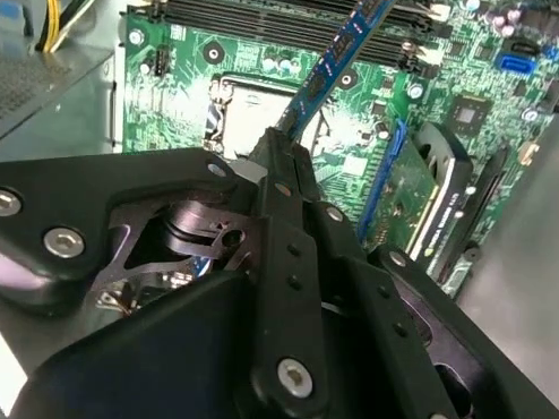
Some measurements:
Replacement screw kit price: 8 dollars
**Question:** I want to know how far the ram at column 344, row 43 is from the spot at pixel column 471, row 170. In cm, please.
**Answer:** 8.5

**Question:** Does the gap between the lens and the spot at pixel column 455, row 23 exceed 60 cm?
**Answer:** no

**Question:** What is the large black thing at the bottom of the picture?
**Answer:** A robot gripper

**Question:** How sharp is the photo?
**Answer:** The photo is a bit soft, but the main parts are still easy to make out.

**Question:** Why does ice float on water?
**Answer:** Ice floats because it is less dense than liquid water.

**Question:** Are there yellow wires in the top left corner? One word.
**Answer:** Yes

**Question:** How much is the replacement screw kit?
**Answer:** 8 dollars

**Question:** Estimate how far from the lens the ram at column 344, row 43 is. In cm, please.
**Answer:** 16.3

